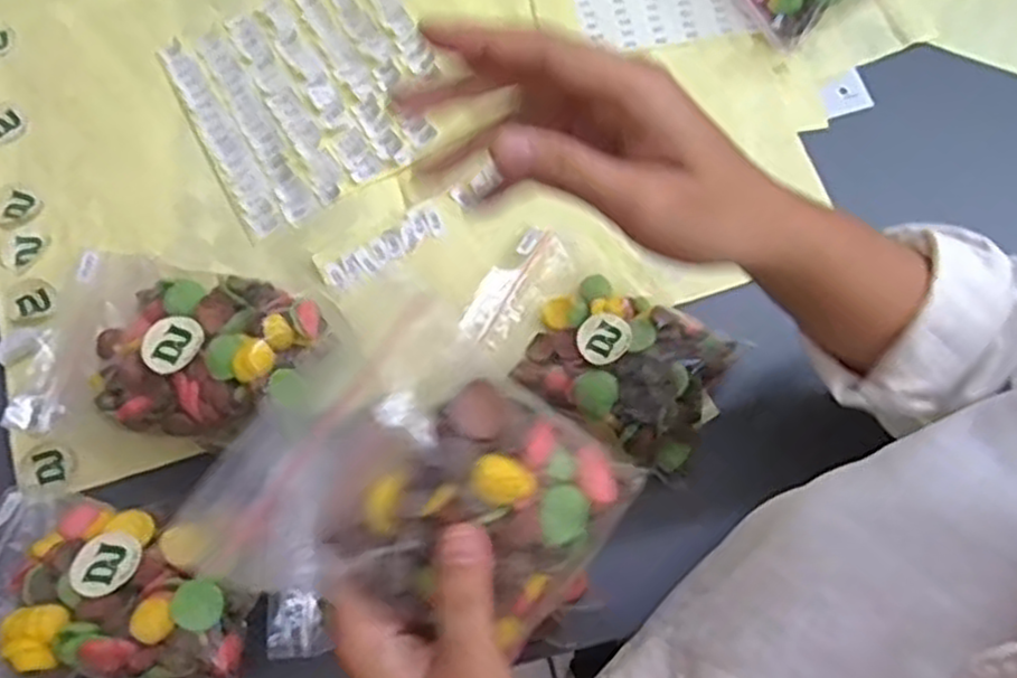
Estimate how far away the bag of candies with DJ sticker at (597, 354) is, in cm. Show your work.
Edges: (482, 279), (712, 421)
Physical span ~ 14.5 cm
Apparent span = sqrt((712 - 482)**2 + (421 - 279)**2) = 270 px
Focal length ~ 810 px
Distance from the camera = focal length * physical span / apparent span = 810 * 14.5 / 270 = 43.5 cm
